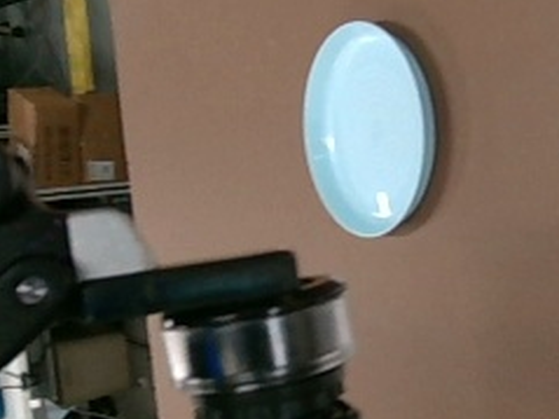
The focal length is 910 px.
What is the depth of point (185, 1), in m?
1.111
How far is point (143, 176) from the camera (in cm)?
130.6
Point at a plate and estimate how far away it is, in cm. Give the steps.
Position in the image: (368, 108)
Opposite edges: (369, 24), (369, 237)
Span in pixels = 237 - 24 = 213 px
Real span ≈ 18.5 cm
Distance = focal length × real span / span in pixels = 910 × 18.5 / 213 = 79.0 cm
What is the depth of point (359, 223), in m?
0.814
